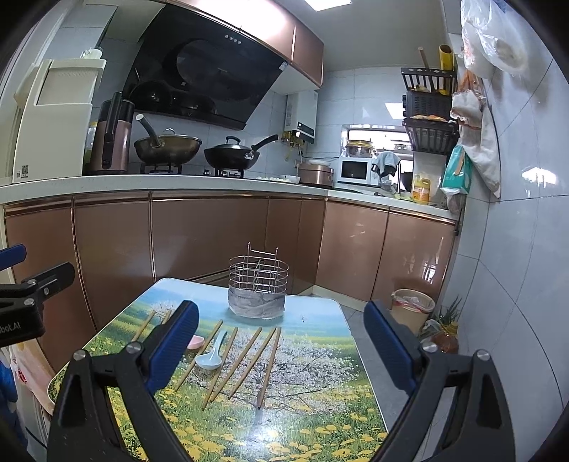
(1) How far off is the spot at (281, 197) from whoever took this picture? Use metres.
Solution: about 1.07 m
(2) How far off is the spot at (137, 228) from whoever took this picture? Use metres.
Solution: about 0.56 m
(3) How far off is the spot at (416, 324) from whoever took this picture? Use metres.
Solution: about 0.94 m
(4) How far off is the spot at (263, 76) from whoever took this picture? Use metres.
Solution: about 1.04 m
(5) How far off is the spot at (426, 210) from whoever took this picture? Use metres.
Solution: about 1.05 m
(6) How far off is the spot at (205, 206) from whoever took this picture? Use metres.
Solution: about 0.74 m
